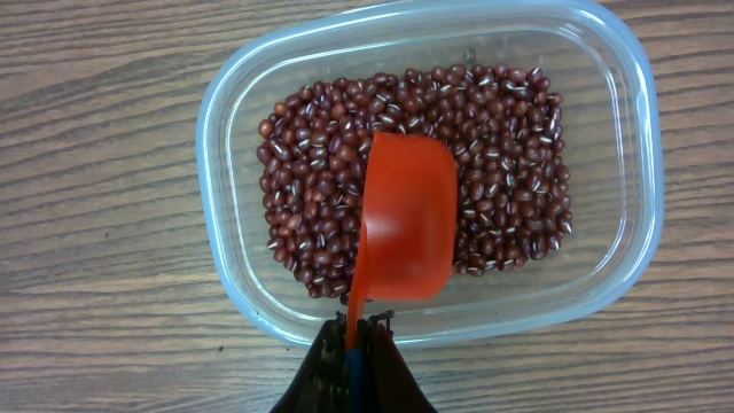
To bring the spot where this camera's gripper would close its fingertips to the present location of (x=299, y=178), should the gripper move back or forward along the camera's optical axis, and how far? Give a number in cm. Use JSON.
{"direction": "forward", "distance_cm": 6.1}

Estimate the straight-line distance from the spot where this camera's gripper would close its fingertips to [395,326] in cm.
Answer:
11.5

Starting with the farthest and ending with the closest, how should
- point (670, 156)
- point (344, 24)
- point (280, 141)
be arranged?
point (670, 156) → point (280, 141) → point (344, 24)

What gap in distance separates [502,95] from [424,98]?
35mm

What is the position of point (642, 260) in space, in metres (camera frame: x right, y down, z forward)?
(0.096, 0.019, 0.127)

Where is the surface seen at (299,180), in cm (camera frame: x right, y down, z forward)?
(-2.7, -1.0, 15.6)

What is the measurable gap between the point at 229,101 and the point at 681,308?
250mm

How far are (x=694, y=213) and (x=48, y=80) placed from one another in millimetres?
356

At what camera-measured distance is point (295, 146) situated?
15.7 cm

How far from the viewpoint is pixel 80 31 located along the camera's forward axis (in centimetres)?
19.9

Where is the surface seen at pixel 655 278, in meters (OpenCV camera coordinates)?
(0.159, 0.040, 0.201)

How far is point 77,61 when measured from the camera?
20.0 cm

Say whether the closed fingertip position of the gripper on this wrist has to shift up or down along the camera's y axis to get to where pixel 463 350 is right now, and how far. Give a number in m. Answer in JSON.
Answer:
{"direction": "down", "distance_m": 0.046}

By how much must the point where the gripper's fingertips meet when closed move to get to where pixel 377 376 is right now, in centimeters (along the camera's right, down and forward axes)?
(0.3, -0.5, -3.0)

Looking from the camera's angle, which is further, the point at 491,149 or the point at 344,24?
the point at 491,149

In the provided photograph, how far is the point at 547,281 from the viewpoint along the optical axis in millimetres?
202

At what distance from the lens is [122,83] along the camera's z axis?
0.20m

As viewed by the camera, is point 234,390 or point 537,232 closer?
point 537,232

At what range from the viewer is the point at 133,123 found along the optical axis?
0.20 m

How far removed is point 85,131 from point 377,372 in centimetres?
21.8

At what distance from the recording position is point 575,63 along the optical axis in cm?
19.1

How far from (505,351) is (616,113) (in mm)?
142

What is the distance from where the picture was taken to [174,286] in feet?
0.68

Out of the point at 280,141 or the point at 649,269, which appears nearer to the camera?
the point at 280,141

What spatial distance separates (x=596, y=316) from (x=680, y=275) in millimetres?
49

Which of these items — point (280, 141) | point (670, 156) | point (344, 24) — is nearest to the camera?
point (344, 24)

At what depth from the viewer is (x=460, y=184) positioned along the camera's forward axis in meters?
0.16
